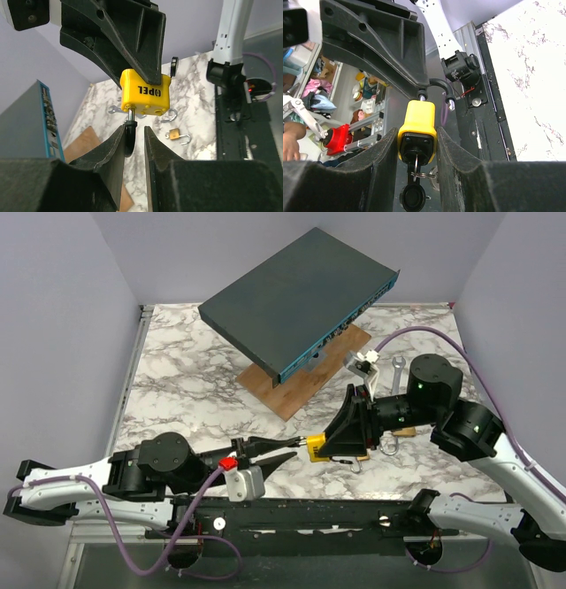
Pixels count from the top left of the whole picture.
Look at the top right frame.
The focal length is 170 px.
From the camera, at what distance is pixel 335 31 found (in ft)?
0.586

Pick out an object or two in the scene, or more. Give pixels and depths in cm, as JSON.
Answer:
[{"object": "shackle", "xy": [437, 82], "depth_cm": 17.7}]

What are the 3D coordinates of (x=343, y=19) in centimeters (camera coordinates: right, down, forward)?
(-7.6, -8.1, 15.9)

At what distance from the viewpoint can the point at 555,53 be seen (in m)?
0.468

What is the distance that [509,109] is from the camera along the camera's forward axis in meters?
0.487

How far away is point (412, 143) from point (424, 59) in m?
0.094

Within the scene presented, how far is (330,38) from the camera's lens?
17.9cm

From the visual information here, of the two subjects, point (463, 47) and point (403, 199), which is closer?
point (403, 199)

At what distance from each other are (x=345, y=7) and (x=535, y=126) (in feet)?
1.521

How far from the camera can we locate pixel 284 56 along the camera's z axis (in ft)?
5.731

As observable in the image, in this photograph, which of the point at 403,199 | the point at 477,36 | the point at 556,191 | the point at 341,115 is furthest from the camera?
the point at 341,115

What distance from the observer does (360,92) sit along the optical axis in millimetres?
2395

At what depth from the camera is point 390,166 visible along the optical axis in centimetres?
10.2

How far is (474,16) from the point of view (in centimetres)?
70.7

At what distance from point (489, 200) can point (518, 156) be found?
45.3 cm

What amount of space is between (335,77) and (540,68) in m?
2.126

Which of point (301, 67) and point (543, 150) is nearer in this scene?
point (543, 150)

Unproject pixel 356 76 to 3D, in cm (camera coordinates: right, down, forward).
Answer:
(-112.5, -49.1, 280.1)
